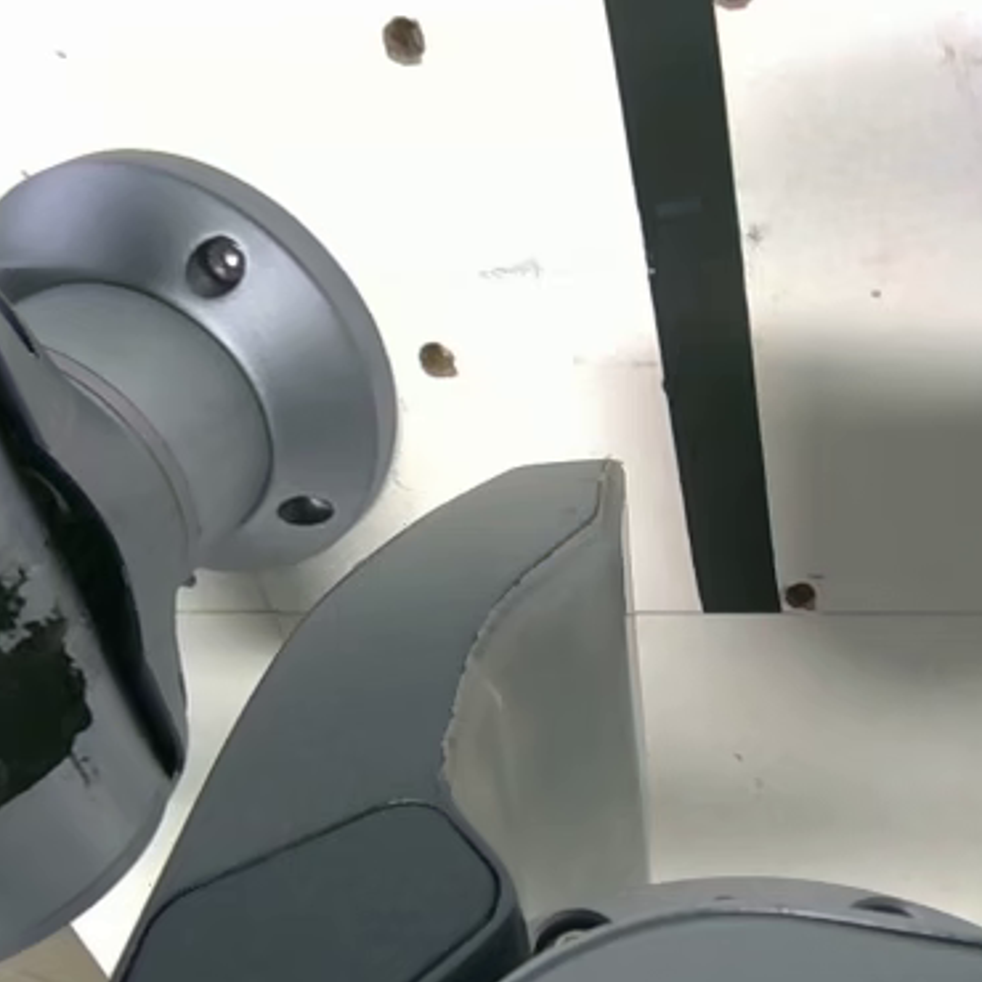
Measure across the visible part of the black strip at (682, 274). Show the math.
Actual span ≈ 2.0 cm
Endpoints: (649, 278), (744, 268)
Span in the image = √((744 - 649)² + (278 - 268)²) = 96 px
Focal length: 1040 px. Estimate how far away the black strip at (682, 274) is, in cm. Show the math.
Depth = focal length × actual span / span in the image = 1040 × 2.0 / 96 = 21.7 cm
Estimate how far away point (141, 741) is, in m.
0.196
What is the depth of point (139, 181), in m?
0.216
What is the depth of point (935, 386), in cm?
21.8
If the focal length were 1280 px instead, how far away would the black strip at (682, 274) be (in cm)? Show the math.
Depth = focal length × actual span / span in the image = 1280 × 2.0 / 96 = 26.7 cm
